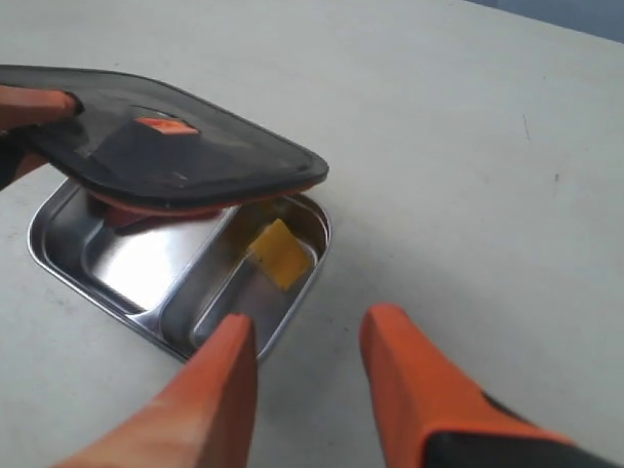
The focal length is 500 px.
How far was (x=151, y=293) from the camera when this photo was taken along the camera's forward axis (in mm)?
430

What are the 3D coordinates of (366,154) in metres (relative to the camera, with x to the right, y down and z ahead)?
(0.052, -0.075, 0.473)

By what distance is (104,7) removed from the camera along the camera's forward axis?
23.52 inches

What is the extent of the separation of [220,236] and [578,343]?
28.2 centimetres

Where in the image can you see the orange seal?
[209,208]

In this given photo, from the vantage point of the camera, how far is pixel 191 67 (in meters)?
0.542

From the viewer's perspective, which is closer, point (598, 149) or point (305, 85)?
point (598, 149)

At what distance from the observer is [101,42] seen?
0.572 metres

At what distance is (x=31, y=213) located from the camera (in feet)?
1.564

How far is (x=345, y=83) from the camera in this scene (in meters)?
0.514

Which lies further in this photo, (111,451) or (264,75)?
(264,75)

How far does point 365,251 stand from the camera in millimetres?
429

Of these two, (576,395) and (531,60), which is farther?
(531,60)

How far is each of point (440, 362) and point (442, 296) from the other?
1.077ft

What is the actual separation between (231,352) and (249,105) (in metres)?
0.446

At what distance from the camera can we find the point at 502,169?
17.83 inches

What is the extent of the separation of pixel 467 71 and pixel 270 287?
11.66 inches

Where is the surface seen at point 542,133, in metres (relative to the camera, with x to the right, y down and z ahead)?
(0.212, -0.092, 0.467)
